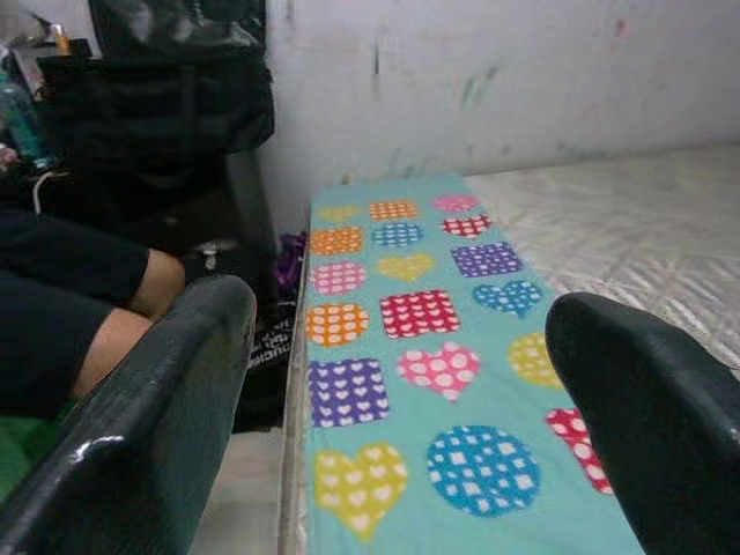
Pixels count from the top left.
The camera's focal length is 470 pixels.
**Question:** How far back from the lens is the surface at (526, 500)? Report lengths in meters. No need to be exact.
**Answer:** Approx. 0.49 m

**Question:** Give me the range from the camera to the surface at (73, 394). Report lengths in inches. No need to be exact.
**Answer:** Approx. 23 in

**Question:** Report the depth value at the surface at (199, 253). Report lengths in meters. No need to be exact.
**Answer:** Approx. 1.11 m

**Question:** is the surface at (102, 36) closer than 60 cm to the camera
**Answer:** Nope

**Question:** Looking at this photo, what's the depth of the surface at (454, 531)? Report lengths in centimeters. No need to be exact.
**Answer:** Approx. 47 cm

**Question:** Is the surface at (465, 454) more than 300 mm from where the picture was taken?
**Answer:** Yep

